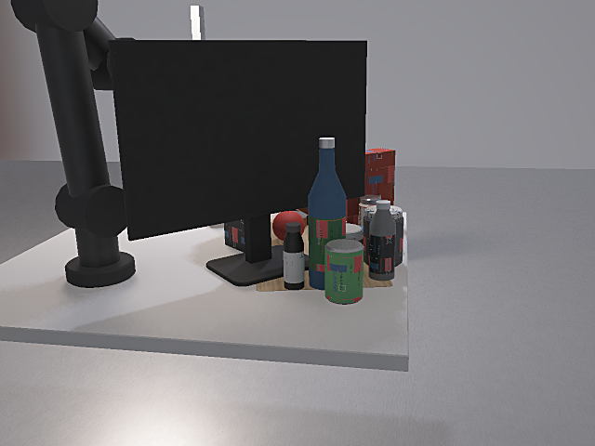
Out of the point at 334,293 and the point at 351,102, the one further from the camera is the point at 351,102.
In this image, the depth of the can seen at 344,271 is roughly one hundred eight centimetres.
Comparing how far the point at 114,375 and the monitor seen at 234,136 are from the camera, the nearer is the monitor seen at 234,136.
